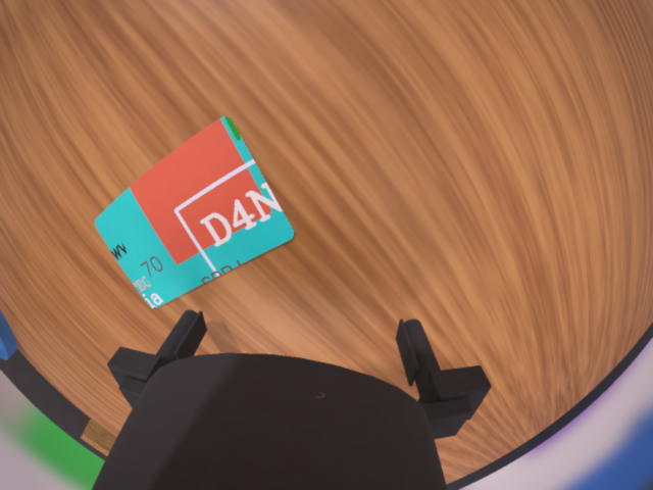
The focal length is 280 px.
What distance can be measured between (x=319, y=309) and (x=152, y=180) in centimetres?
9.2

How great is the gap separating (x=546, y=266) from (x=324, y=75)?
0.488ft

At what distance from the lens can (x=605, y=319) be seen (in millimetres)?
149

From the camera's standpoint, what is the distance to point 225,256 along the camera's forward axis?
109 millimetres

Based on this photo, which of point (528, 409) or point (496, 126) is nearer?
point (496, 126)

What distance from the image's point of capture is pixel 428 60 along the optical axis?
8.2 cm

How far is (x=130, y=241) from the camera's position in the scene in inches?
4.08

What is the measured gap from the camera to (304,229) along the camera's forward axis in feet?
0.350

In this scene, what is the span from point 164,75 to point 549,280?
0.217 m

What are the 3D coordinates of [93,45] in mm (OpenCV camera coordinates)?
(-104, -89, 67)

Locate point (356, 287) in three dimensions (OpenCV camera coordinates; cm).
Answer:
(1.3, 1.8, 11.8)

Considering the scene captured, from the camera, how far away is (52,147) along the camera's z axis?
83 mm

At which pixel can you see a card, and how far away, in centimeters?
[194, 215], 10.1 centimeters

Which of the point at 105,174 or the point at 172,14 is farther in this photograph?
the point at 105,174

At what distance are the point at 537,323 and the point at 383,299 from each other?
115mm

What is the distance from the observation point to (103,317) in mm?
121

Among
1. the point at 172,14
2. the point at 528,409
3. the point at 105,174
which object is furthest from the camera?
the point at 528,409

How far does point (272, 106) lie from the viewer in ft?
0.289
